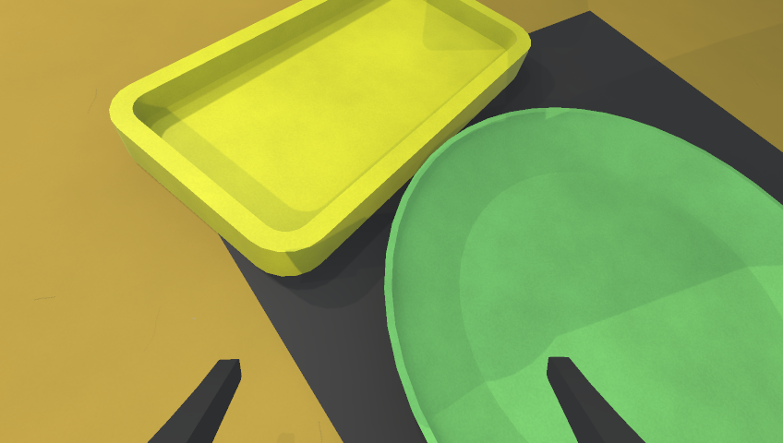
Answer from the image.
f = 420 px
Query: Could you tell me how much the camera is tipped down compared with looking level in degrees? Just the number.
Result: 56
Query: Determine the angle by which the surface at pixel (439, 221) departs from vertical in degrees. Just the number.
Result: 69
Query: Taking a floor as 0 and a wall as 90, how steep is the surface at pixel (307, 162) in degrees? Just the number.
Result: 0
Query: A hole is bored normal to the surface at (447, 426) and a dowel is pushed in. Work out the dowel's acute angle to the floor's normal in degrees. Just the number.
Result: 26
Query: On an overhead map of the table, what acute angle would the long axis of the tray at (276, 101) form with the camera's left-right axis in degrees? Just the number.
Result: 52
